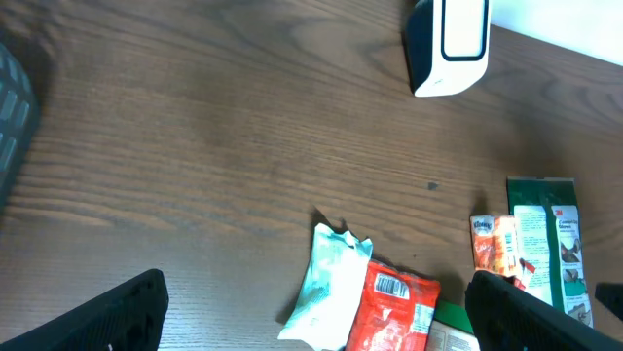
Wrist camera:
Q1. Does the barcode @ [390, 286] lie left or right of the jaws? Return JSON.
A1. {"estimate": "right"}

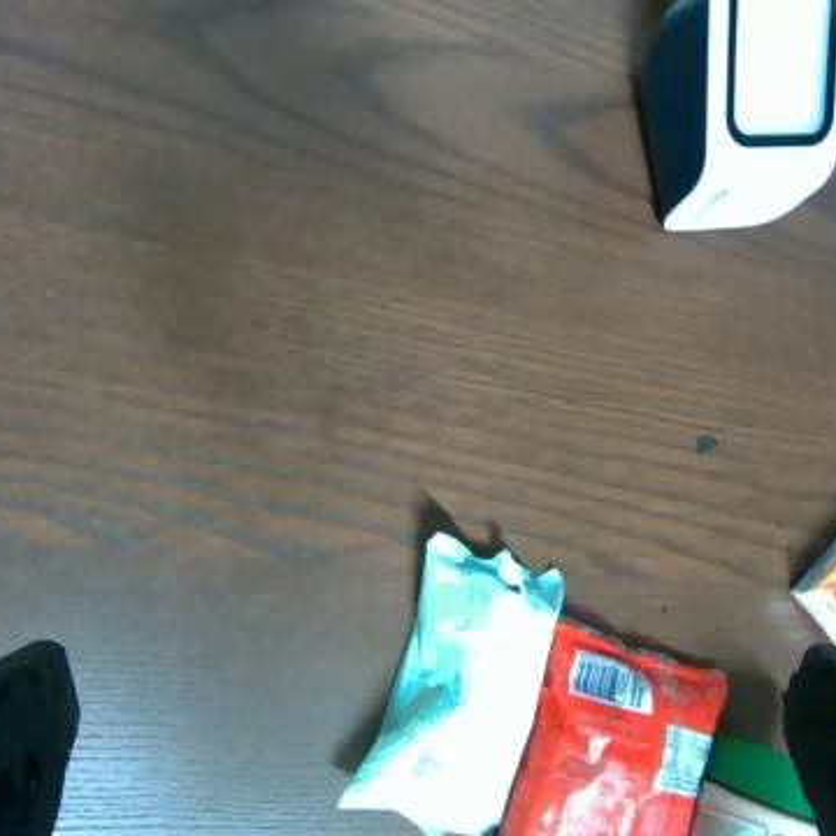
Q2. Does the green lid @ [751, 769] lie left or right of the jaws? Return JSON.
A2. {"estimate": "right"}

